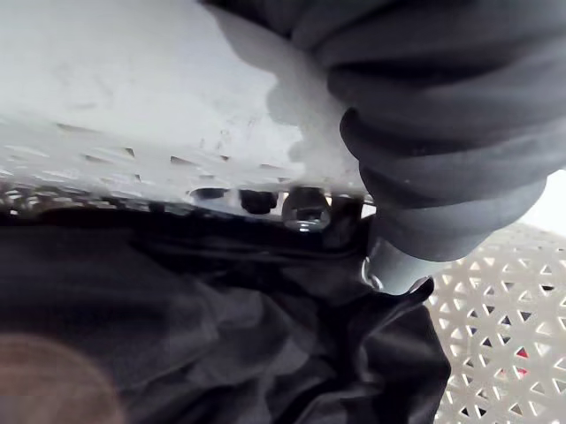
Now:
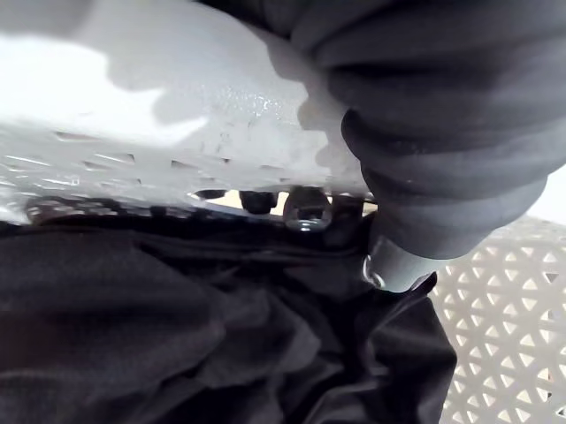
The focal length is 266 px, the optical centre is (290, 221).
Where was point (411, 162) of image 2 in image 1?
on the gripper
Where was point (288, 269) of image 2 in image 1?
moved
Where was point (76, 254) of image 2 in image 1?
moved
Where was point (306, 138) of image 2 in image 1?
moved
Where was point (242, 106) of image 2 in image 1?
moved
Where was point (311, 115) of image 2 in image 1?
moved
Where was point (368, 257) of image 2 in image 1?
on the gripper
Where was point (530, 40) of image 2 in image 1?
on the gripper
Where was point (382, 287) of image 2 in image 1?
on the gripper
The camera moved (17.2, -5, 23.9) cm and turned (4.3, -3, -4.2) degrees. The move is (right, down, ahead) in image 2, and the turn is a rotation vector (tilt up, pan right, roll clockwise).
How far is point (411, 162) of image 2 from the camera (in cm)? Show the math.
In image 1: it moves with the camera, so can't triangulate
Estimated depth ~ 5.5 cm
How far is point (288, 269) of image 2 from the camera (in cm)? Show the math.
In image 1: it moved, so can't triangulate
Estimated depth ~ 12.2 cm
